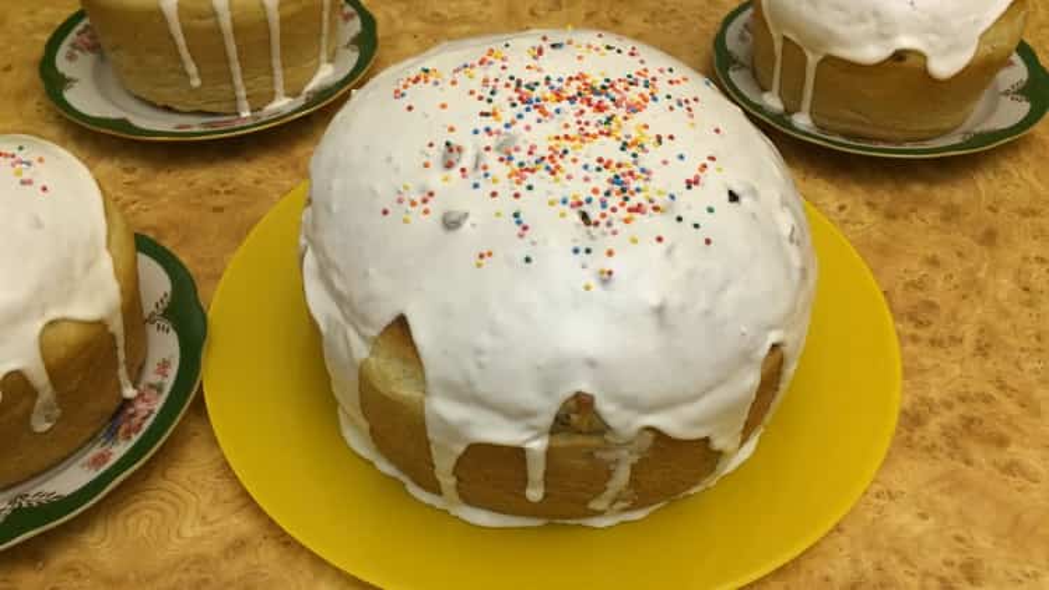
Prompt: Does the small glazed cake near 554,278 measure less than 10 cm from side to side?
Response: No.

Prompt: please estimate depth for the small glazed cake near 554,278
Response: About 52.7 cm.

